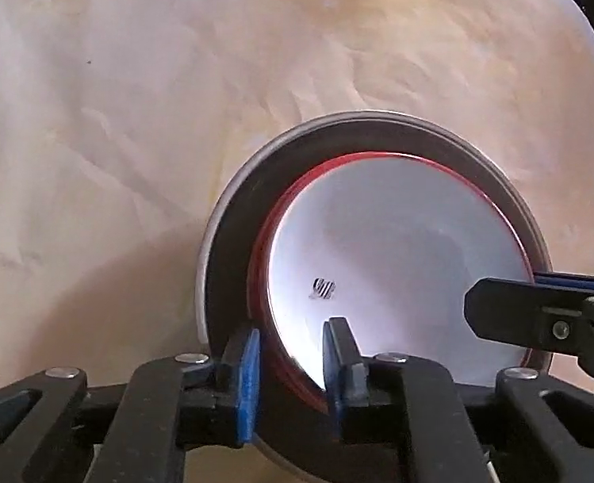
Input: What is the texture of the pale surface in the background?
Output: It looks wrinkled and creased.
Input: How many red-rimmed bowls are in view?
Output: There is one red-rimmed bowl.
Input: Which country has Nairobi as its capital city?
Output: Kenya
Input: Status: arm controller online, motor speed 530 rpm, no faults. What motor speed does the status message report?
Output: 530 rpm
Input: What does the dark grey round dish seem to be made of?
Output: Metal
Input: How far into the scene is the dark grey plate at pixel x=228, y=271, counting from the camera?
Output: 0.168 meters.
